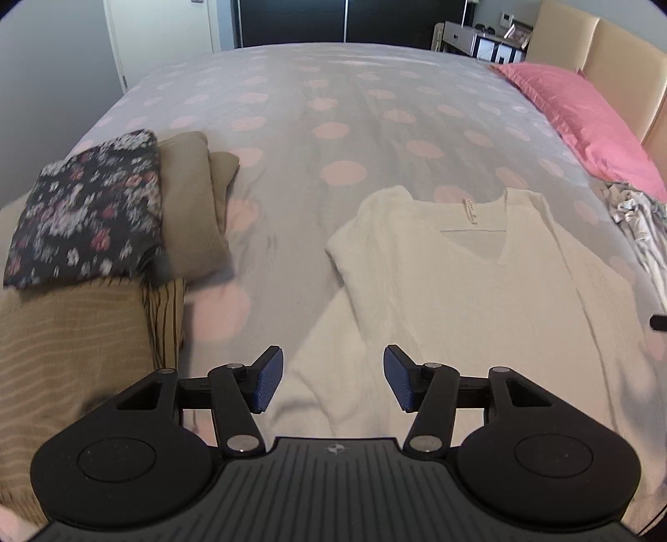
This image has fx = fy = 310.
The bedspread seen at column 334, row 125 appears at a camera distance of 23.2 inches.
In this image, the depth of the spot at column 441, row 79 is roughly 37.4 inches.
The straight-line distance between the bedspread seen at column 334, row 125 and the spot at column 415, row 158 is 7.3 inches.
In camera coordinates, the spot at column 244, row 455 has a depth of 2.3 inches.
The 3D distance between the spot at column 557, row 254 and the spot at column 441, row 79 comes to 34.9 inches.
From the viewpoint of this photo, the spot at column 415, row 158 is 21.2 inches away.
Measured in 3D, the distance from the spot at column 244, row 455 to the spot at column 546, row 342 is 15.2 inches.
